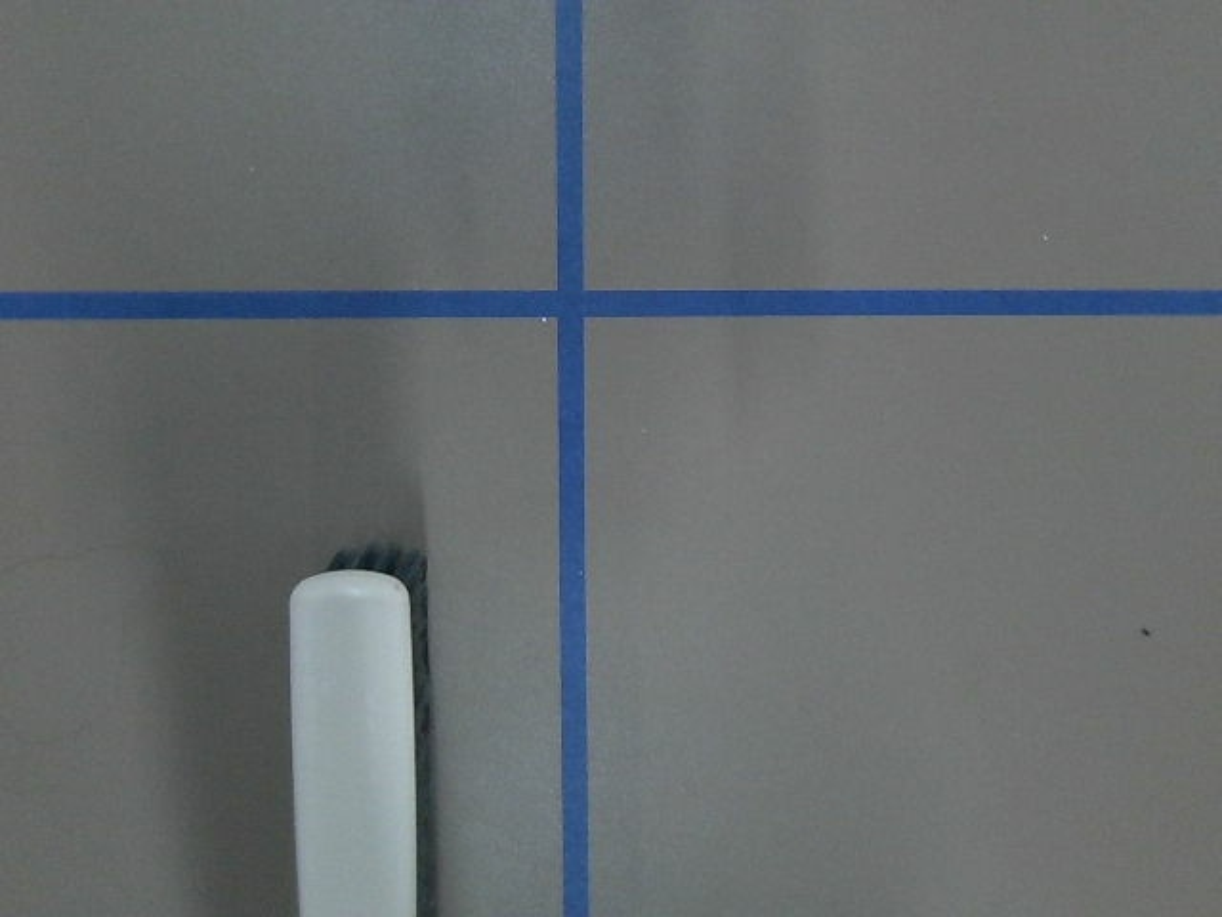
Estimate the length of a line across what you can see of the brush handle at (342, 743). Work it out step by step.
True span ≈ 3.7 cm
Endpoints: (292, 745), (412, 742)
Span in the image = √((412 − 292)² + (745 − 742)²) = 120 px
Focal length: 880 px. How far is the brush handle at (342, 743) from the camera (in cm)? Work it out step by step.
Distance from the camera = focal length × true span / span in the image = 880 × 3.7 / 120 = 27.1 cm
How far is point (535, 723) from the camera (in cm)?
34.1
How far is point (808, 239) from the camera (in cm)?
33.7
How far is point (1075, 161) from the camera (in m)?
0.343
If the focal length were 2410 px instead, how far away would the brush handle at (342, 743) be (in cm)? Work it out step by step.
Distance from the camera = focal length × true span / span in the image = 2410 × 3.7 / 120 = 74.3 cm
